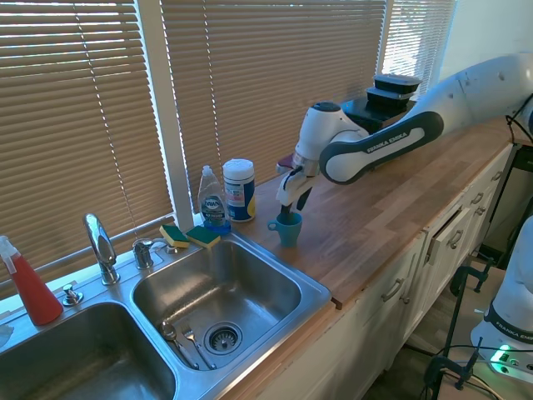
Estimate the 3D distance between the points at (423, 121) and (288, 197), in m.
0.355
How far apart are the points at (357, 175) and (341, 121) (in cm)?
14.5
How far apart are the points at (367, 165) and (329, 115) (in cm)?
15.3
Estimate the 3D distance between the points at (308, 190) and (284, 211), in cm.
10.2
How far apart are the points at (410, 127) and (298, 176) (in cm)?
29.9
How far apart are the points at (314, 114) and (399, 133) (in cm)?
20.5
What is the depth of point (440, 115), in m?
0.644
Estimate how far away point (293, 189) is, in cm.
85.7
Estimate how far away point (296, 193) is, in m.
0.889
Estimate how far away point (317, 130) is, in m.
0.791
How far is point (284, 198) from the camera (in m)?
0.863
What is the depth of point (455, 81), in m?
0.641
